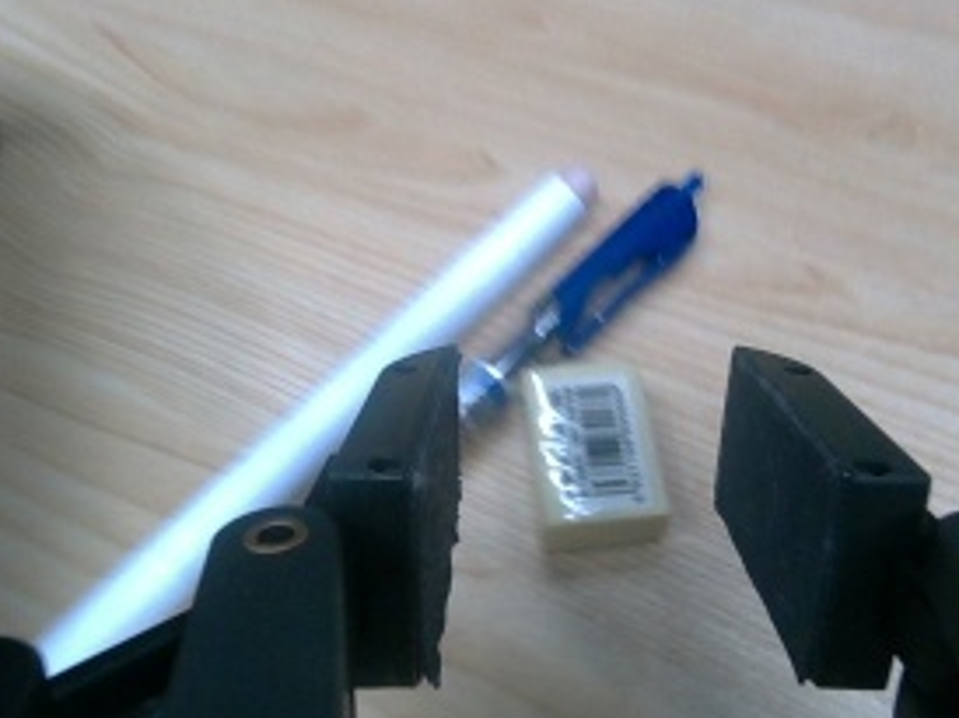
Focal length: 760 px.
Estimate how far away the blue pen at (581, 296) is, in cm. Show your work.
True size: about 1.3 cm
Edge pixels: (563, 277), (606, 323)
Size in the image = sqrt((606 - 563)^2 + (323 - 277)^2) = 63 px
Depth = focal length * true size / size in the image = 760 * 1.3 / 63 = 15.7 cm
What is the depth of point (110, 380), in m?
0.161
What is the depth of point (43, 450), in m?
0.152
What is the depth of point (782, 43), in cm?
22.1
